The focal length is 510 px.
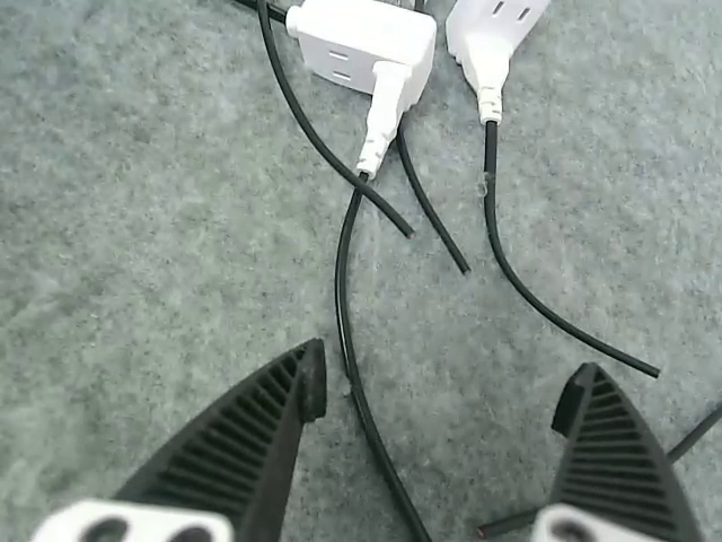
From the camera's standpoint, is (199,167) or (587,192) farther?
(587,192)

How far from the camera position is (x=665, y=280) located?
21.7 centimetres

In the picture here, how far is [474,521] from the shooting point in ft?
0.53

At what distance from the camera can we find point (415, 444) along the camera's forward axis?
0.538 feet

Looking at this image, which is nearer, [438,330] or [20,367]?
[20,367]

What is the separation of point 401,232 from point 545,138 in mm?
88

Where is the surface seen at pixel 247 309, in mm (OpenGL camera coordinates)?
(-40, -12, -164)

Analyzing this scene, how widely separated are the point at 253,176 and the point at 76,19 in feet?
0.28

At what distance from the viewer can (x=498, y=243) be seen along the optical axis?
19.5 centimetres

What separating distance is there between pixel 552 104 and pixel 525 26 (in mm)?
38

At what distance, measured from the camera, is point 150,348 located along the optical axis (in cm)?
15.3

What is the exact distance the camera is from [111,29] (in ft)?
0.60

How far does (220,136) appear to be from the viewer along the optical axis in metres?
0.18

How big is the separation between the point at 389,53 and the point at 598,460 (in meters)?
0.14

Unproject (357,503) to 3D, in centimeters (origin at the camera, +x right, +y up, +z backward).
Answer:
(-0.4, -7.0, -15.4)

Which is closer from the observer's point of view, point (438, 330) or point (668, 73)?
point (438, 330)

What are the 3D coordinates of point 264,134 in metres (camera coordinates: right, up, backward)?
(-0.039, 0.050, -0.186)

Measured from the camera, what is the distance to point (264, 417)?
0.10 m

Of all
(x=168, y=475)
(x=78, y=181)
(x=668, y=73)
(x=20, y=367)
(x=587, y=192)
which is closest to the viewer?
(x=168, y=475)

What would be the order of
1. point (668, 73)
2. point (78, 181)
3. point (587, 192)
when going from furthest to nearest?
point (668, 73) > point (587, 192) > point (78, 181)

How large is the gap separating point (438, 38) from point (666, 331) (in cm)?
15.8

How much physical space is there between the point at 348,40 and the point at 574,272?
0.12 metres

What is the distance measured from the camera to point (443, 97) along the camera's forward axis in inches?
8.53
